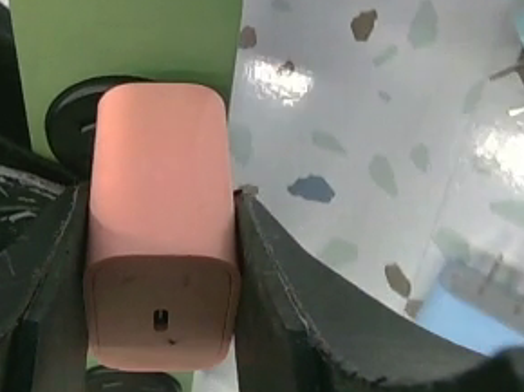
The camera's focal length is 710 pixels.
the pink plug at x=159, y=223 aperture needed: 0.025 m
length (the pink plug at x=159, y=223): 0.056 m
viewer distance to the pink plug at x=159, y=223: 0.123 m
